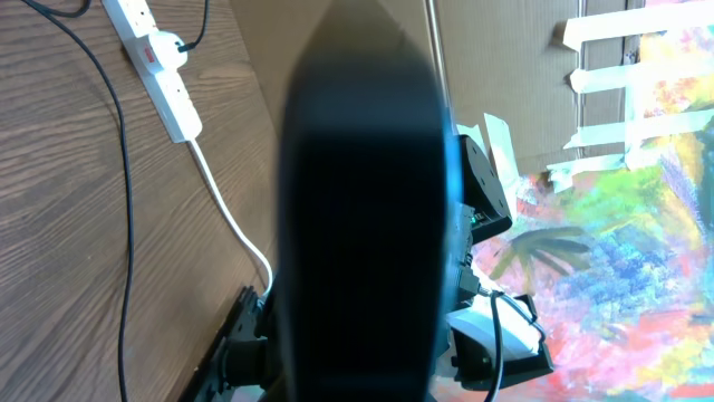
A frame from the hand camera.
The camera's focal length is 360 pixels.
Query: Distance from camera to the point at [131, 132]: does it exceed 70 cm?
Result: Nope.
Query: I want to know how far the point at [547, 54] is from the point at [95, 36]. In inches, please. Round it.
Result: Approximately 33 in.
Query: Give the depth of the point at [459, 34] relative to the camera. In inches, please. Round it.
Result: 32 in from the camera.
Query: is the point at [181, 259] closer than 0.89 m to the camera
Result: Yep.
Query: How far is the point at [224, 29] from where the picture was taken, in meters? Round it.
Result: Its depth is about 0.77 m.
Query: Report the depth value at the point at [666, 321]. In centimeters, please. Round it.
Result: 113 cm, roughly.
